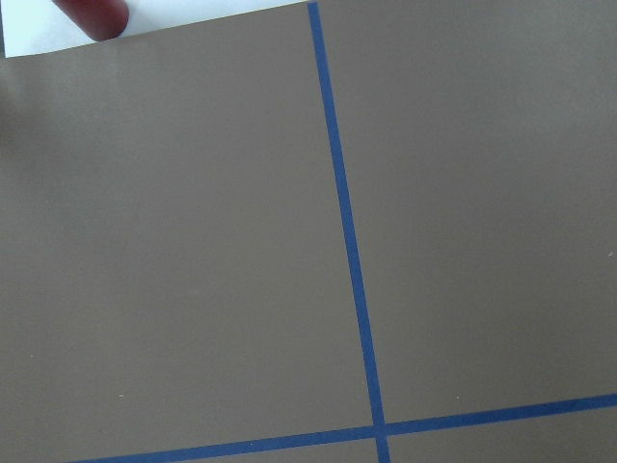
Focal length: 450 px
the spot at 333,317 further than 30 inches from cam no
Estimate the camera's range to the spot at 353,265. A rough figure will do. 16 inches, roughly.
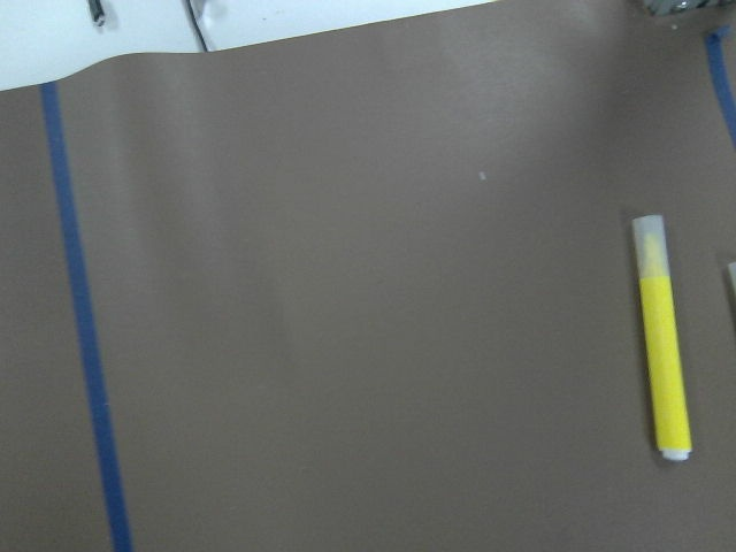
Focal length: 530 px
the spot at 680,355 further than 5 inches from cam yes
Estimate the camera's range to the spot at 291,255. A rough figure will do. 12 inches, roughly.
